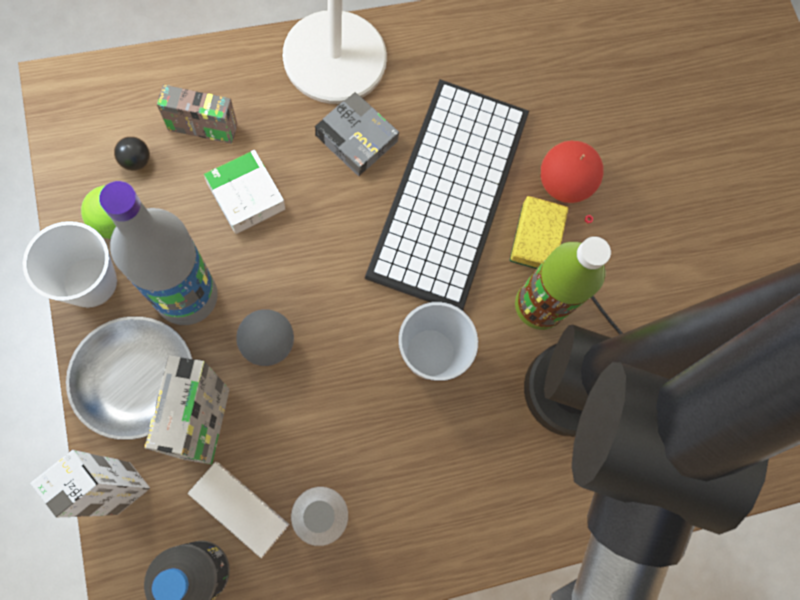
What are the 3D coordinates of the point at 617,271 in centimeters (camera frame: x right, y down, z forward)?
(28.4, -3.7, 96.7)

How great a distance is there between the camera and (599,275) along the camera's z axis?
2.559ft

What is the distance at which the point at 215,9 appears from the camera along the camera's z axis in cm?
176.0

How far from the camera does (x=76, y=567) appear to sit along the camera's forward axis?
4.632 feet

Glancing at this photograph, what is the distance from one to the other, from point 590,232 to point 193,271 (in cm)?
51.4

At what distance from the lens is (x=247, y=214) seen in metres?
0.912

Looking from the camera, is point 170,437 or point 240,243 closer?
point 170,437

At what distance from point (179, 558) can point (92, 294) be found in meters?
0.314

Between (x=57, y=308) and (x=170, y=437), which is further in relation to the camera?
(x=57, y=308)

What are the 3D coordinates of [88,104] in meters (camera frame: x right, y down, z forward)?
(-0.406, -0.255, 0.966)

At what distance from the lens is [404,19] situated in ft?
3.417

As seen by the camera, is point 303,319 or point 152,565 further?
point 303,319

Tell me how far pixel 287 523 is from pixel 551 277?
1.324ft

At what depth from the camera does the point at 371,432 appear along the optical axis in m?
0.885

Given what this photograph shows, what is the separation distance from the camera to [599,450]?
0.467 metres

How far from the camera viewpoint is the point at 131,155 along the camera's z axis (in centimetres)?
91.1

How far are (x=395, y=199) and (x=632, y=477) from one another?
57.3cm

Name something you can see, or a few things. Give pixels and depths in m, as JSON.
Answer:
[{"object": "block", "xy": [238, 509], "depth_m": 0.821}]
